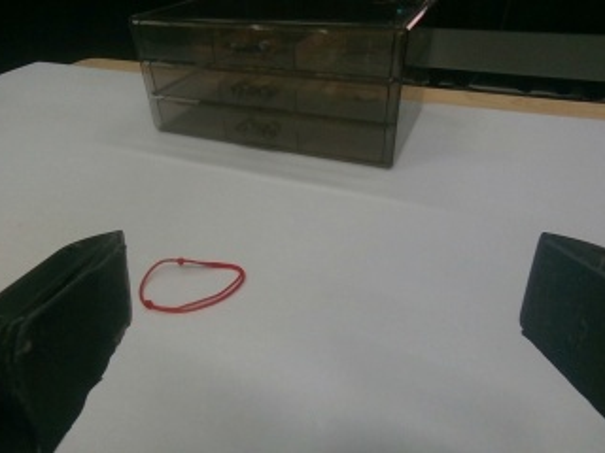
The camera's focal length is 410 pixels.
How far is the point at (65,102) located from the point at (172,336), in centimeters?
40.1 cm
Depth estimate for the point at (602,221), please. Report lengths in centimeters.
27.3 cm
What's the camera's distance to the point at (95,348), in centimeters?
7.1 cm
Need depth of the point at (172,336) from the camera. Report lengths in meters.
0.210 m
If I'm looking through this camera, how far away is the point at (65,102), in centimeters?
47.6 cm
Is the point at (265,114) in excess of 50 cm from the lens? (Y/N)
N
